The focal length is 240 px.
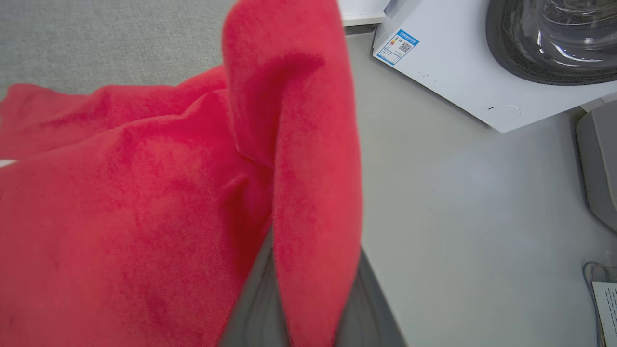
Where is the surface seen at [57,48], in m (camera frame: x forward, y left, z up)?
(0.135, 0.154, 0.076)

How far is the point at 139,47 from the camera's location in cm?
15.7

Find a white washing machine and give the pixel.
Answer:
[458, 76]

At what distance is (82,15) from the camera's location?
149 mm

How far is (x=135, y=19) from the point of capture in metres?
0.16

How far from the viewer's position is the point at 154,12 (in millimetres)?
173

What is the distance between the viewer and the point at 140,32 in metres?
0.16

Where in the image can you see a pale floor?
(462,206)

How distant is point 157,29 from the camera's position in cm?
16.9

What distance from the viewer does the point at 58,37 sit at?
0.452 ft

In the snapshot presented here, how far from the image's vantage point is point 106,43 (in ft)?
0.49

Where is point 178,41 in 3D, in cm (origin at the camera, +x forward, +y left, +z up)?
(17.2, 9.6, 9.7)
